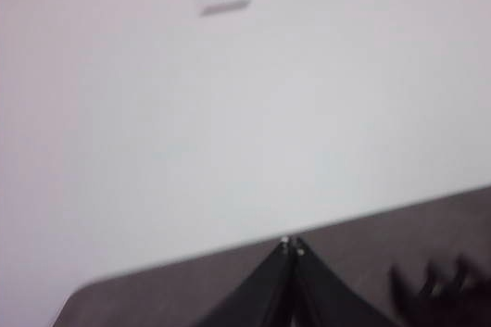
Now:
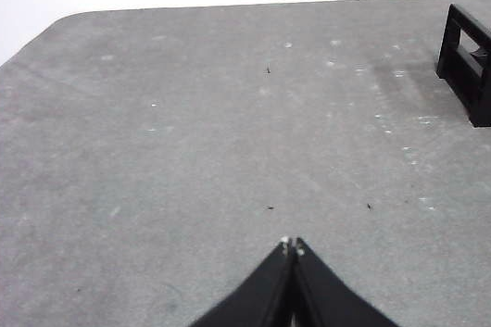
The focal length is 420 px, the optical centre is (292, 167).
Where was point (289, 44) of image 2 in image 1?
hidden
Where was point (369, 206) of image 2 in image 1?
out of view
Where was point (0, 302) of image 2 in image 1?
out of view
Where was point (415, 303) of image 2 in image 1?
out of view
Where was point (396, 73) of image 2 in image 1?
hidden
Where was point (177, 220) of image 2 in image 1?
out of view
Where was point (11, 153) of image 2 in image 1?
out of view
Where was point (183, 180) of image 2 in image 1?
out of view
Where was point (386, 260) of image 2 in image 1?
out of view
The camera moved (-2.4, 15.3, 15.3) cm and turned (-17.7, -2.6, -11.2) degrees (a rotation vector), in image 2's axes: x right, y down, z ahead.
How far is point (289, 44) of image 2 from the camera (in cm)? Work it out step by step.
Same point in image 1: hidden, so can't triangulate
Depth by eye ≈ 55.9 cm
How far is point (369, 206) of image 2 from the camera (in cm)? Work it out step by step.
Same point in image 1: out of view, so can't triangulate
Depth by eye ≈ 30.8 cm
